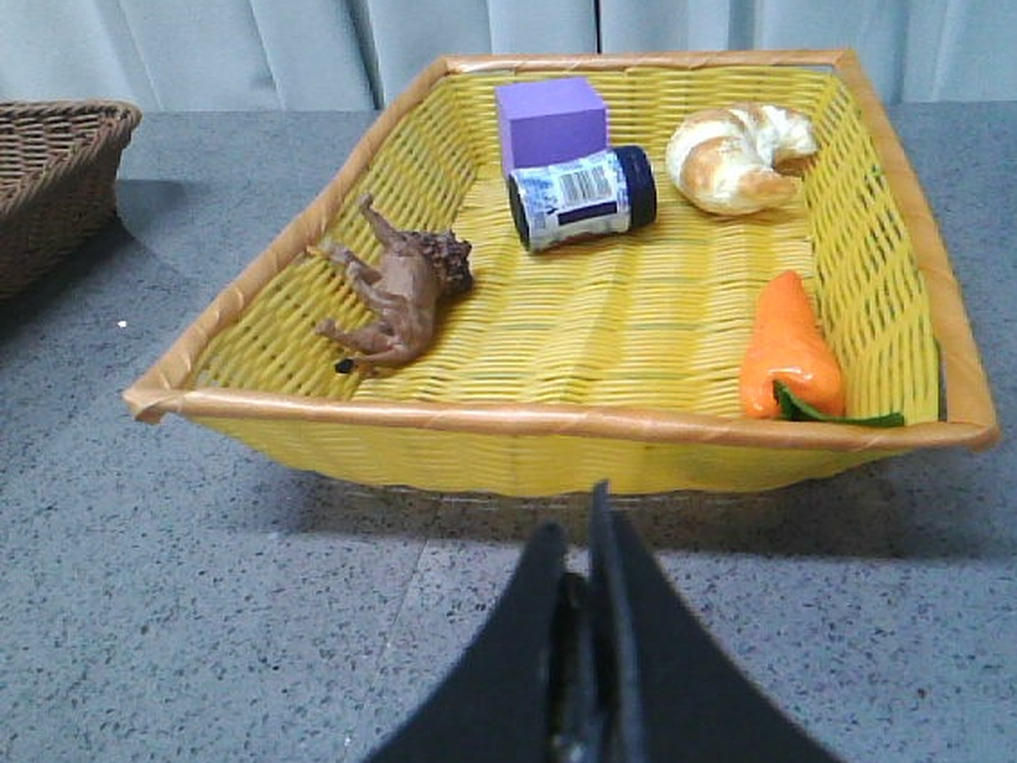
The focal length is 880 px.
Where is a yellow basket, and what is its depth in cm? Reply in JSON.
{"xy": [583, 367], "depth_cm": 41.2}
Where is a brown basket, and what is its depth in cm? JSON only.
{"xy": [61, 178], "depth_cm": 51.3}
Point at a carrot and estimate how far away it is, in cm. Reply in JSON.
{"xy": [786, 352], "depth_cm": 34.6}
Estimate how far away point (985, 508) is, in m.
0.340
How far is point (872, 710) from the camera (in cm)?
27.5
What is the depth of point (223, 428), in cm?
32.2
